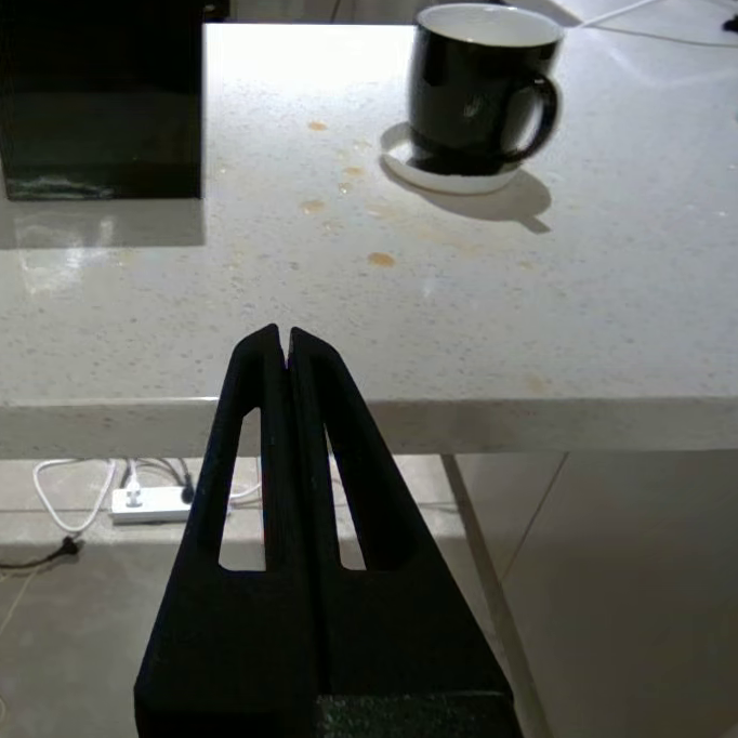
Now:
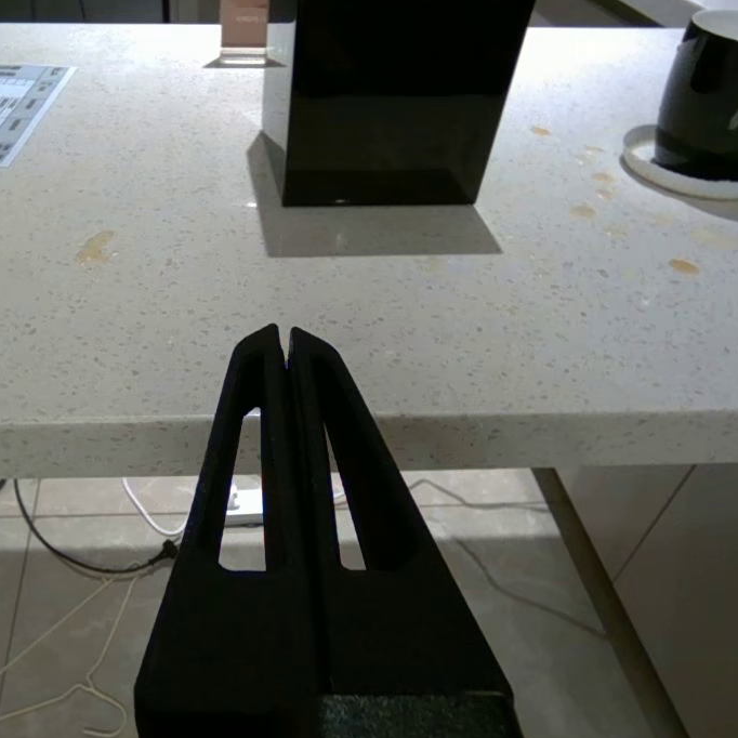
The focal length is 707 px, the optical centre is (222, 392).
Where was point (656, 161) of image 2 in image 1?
[409, 156]
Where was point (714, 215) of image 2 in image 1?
[444, 210]
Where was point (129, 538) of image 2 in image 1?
[32, 534]
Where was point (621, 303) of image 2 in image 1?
[296, 295]
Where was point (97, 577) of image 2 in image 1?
out of view
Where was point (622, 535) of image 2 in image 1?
[508, 535]
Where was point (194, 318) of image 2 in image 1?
out of view
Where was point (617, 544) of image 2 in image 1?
[504, 545]
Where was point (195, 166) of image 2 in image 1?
out of view
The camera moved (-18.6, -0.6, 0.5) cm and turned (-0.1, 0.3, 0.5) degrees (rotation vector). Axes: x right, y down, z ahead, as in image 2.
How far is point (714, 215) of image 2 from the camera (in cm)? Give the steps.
In image 1: (444, 210)
Lens distortion: too large to triangulate
Estimated depth ≈ 46.7 cm
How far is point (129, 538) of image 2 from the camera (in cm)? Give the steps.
In image 1: (32, 534)
Lens distortion: small
With the camera's turn undone = (32, 534) rotated by (0.1, -0.3, -0.5) degrees = (29, 535)
Disparity in x = 29 - 129 = -100 px
Pixels from centre = 29 - 222 = -193 px
Depth = (focal length · move right - pixels from centre · move ahead) / disparity = (707 · (-18.6) - (-193) · 0.5) / (-100) = (-13150.2 - (-96.5)) / (-100) = -13053.7 / (-100) = 130.5 cm
